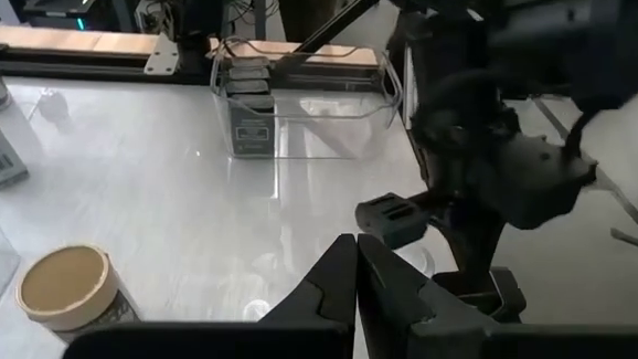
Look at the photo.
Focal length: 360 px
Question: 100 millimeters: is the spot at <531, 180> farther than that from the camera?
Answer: yes

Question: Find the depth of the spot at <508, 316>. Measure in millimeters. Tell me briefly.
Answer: Seen from the camera, the spot at <508, 316> lies at a depth of 343 millimeters.

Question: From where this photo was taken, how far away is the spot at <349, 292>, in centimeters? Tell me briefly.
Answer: The distance from the camera to the spot at <349, 292> is 6.8 centimeters.

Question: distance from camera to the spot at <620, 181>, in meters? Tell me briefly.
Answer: The range from the camera to the spot at <620, 181> is 1.910 meters.

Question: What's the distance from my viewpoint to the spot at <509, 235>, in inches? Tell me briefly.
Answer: From the lens, the spot at <509, 235> is about 62.4 inches away.

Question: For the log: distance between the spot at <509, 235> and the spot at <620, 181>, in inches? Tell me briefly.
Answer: Straight-line distance, the spot at <509, 235> to the spot at <620, 181>: 35.2 inches.

